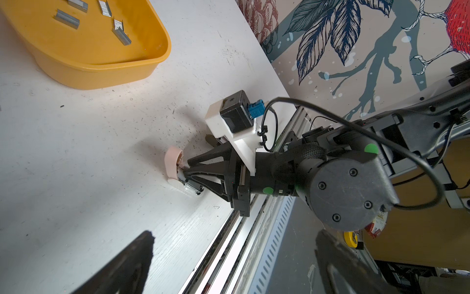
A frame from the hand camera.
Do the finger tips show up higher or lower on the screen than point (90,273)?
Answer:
higher
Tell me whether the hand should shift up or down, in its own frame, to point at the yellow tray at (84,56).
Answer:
up
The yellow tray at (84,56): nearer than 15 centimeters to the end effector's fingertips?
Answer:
no
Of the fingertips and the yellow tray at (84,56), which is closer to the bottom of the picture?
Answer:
the fingertips
